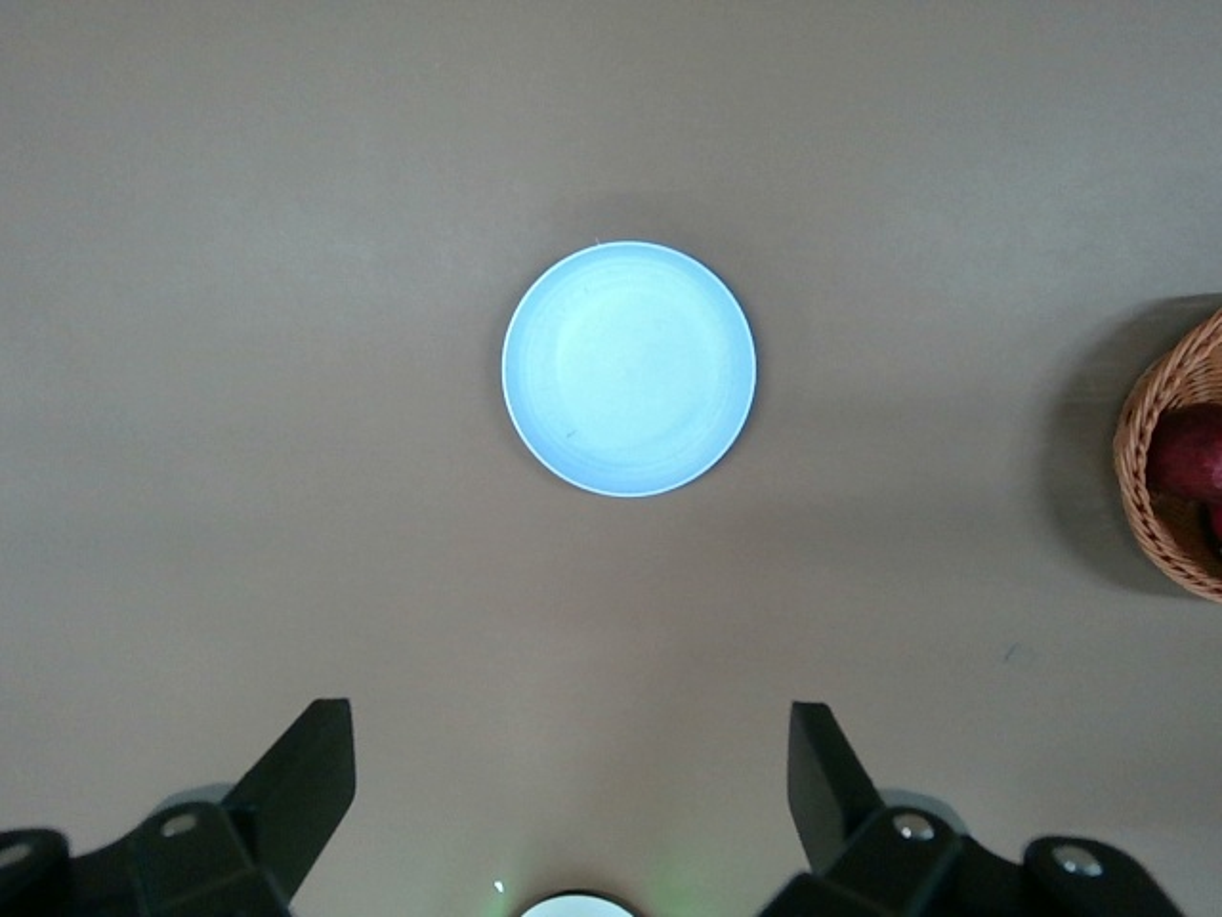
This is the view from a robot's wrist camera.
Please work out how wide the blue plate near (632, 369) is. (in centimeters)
About 20.1 centimeters across.
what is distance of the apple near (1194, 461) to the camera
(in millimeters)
515 millimeters, roughly.
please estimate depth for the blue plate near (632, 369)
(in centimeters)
Looks like 60.1 centimeters.
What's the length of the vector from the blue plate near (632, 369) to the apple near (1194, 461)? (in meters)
Roughly 0.409 meters.
